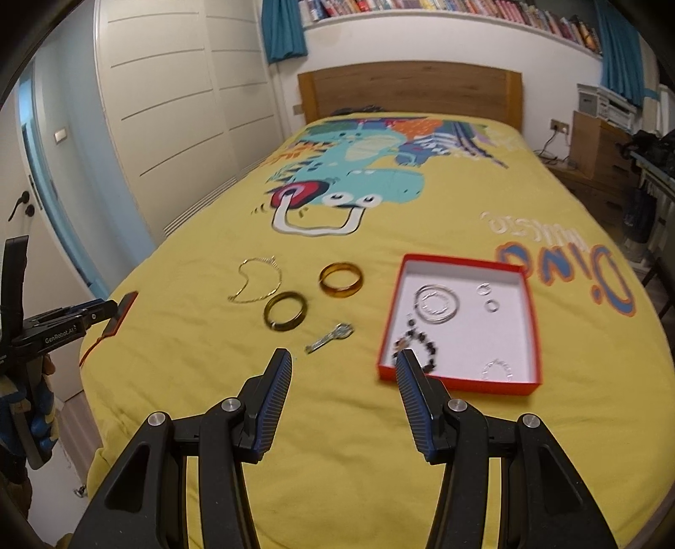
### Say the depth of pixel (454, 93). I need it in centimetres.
122.2

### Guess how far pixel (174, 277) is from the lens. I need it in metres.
0.558

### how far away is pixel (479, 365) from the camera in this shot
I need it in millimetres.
291

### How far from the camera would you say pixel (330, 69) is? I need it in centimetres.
134.5

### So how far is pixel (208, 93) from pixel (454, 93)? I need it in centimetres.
151.2

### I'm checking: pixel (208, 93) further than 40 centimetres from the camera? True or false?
True

